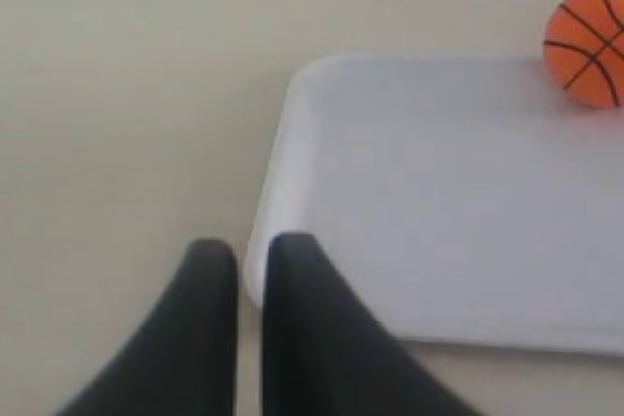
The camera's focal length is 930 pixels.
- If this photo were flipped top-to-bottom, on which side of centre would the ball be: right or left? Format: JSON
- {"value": "right"}
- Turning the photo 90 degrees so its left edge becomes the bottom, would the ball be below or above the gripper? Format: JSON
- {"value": "above"}
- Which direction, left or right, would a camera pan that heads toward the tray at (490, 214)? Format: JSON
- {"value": "right"}
